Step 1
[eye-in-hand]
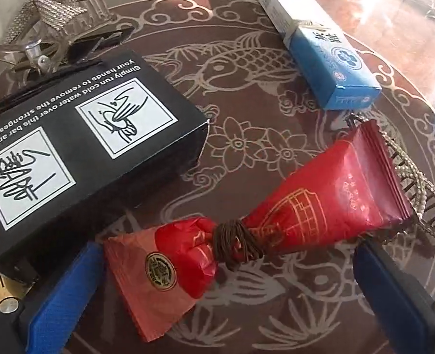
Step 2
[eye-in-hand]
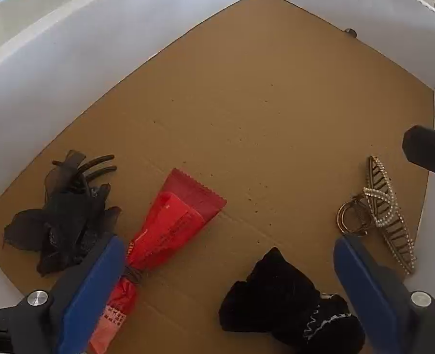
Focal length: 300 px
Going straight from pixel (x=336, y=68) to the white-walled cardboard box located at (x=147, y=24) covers 0.19 m.
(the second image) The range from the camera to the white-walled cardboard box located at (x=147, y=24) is 0.22 m.
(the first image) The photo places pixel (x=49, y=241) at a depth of 0.09 m.
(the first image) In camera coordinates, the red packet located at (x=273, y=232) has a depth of 0.09 m.
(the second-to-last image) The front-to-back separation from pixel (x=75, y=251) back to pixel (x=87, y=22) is 0.04 m.
